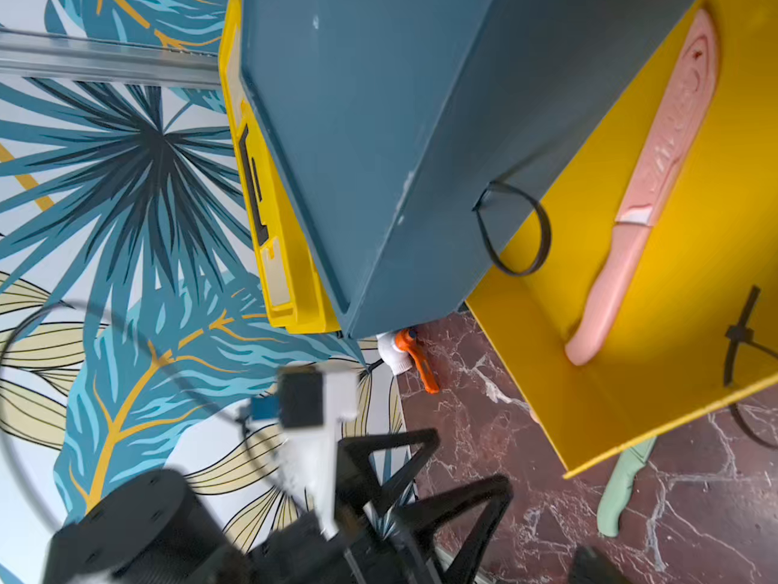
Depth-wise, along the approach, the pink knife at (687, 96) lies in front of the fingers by 14.5 centimeters.
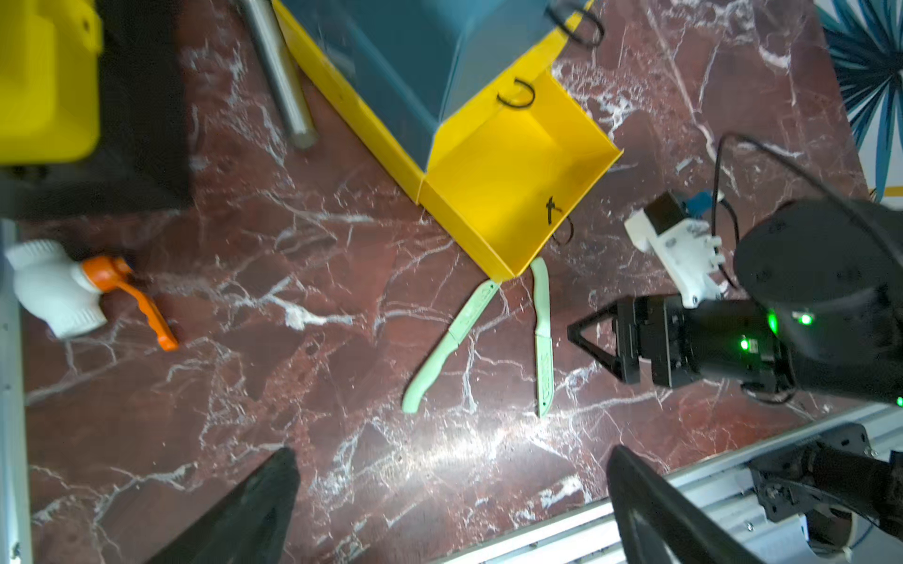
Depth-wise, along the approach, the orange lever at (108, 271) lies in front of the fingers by 18.3 centimeters.
